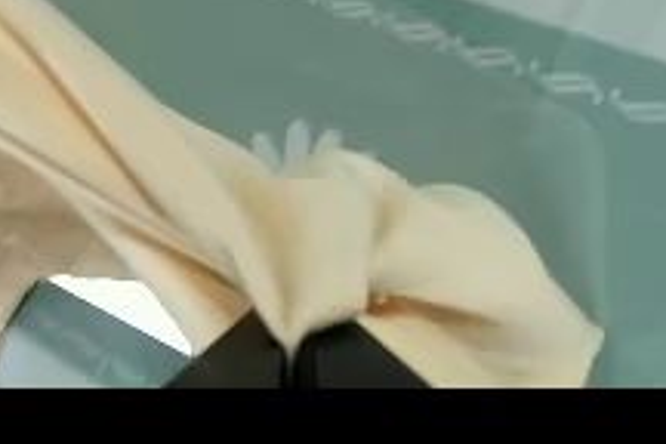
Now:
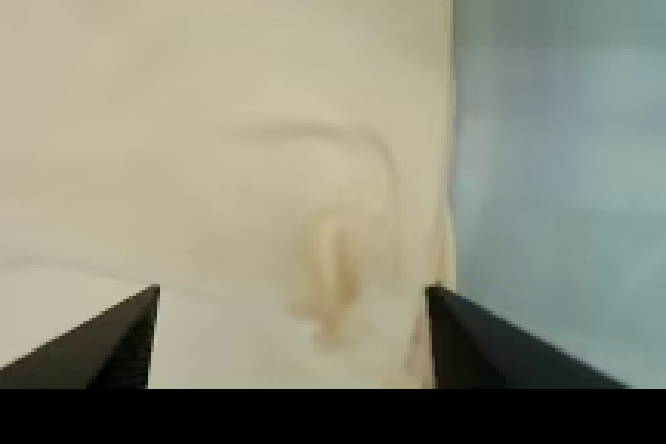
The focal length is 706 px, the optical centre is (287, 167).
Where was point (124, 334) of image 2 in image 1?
on the gripper
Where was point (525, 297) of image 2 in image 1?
out of view
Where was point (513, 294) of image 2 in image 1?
out of view
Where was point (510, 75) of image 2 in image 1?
out of view
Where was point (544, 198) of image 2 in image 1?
out of view
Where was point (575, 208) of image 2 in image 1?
out of view
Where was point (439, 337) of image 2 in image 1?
on the gripper
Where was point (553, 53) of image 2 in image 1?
out of view
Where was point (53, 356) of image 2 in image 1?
on the gripper
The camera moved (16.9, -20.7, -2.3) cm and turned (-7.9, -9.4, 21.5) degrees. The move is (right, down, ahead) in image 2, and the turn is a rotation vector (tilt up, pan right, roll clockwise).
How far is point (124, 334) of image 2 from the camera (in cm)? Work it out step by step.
Match in image 1: it moves with the camera, so can't triangulate
Estimated depth: about 16.2 cm
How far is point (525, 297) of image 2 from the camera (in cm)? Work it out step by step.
Match in image 1: out of view, so can't triangulate
Estimated depth: about 21.3 cm
